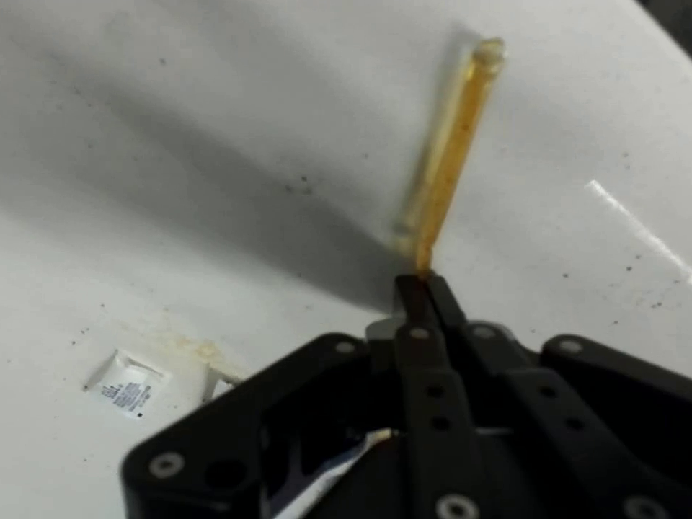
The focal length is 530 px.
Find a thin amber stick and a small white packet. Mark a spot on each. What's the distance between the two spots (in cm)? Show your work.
Thin amber stick: at (459, 137), depth ≈ 14.0 cm
Small white packet: at (130, 386), depth ≈ 21.8 cm
Offset in the image plane ≈ 14.3 cm
Depth offset = 21.8 - 14.0 = 7.8 cm
Total distance = √(offset in the image plane² + depth offset²) = √(14.3² + 7.8²) = 16.3 cm
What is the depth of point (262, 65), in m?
0.137
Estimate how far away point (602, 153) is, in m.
0.138
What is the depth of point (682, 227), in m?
0.146
